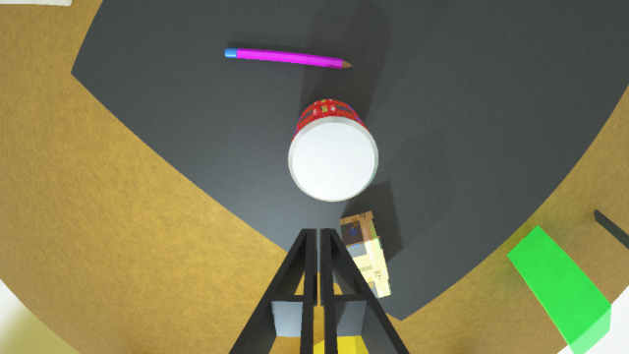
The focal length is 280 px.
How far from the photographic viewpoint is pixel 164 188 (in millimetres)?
1200

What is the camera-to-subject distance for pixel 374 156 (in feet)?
0.714

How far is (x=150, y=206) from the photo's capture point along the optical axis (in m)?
1.243

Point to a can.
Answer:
[332, 152]

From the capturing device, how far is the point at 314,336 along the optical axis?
64.27 inches

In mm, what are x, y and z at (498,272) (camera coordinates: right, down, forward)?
(1172, 610, 1417)

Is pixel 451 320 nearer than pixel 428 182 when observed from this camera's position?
No

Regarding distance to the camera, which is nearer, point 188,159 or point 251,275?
point 188,159

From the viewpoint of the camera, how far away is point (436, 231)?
1.241 ft

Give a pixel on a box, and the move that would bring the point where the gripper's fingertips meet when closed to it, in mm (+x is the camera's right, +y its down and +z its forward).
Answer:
(367, 251), offset (61, 66, 228)

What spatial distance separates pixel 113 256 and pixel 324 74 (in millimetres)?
1830

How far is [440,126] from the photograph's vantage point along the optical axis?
12.42 inches

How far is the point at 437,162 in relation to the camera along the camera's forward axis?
33.5 centimetres

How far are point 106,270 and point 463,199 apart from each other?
2101 mm

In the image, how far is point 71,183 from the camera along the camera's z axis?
1.203 metres

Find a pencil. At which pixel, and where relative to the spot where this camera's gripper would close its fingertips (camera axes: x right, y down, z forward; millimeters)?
(287,57), offset (-30, -150, 192)

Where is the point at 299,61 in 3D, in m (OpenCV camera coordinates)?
(-0.016, -0.125, 0.281)

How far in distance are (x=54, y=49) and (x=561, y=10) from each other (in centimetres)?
190.8

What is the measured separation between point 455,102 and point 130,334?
2.806m
